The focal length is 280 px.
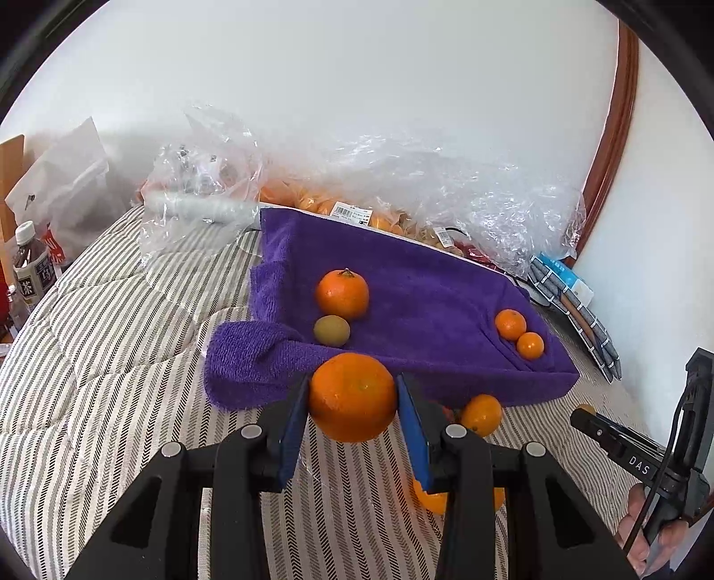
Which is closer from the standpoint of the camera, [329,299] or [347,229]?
[329,299]

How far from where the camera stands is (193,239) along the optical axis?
10.23 inches

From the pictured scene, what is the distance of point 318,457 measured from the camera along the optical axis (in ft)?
0.451

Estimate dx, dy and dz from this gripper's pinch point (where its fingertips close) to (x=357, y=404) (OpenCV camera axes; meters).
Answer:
(0.002, 0.002, -0.028)

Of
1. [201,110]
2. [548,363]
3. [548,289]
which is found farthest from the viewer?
[548,289]

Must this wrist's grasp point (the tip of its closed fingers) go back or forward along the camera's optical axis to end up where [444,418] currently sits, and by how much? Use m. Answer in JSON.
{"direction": "back", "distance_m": 0.046}

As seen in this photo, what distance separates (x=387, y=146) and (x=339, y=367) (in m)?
0.412

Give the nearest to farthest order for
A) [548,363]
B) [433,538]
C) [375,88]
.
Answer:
[433,538] → [548,363] → [375,88]

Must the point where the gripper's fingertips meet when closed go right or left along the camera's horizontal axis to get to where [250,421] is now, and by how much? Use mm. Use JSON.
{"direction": "left", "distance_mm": 59}

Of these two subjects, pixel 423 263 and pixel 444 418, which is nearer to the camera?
pixel 444 418

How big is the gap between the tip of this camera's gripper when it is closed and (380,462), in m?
0.061

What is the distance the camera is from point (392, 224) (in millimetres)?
393

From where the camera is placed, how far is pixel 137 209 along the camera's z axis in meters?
0.274

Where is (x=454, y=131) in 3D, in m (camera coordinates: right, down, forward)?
(0.189, -0.331, 0.405)

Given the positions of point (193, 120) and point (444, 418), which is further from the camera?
point (193, 120)

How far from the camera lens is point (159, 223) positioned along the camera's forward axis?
198 mm

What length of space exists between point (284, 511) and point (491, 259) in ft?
1.432

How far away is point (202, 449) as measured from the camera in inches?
2.74

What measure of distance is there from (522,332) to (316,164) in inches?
15.14

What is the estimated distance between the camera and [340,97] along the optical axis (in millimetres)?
348

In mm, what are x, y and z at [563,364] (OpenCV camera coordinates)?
(254, 66, 254)

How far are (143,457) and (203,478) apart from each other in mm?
80

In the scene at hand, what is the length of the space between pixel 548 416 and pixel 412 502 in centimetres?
19.1

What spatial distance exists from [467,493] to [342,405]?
60 mm

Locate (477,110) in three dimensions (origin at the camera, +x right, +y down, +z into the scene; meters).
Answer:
(0.239, -0.381, 0.382)

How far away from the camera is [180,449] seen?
0.062m

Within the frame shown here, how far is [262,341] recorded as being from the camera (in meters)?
0.137
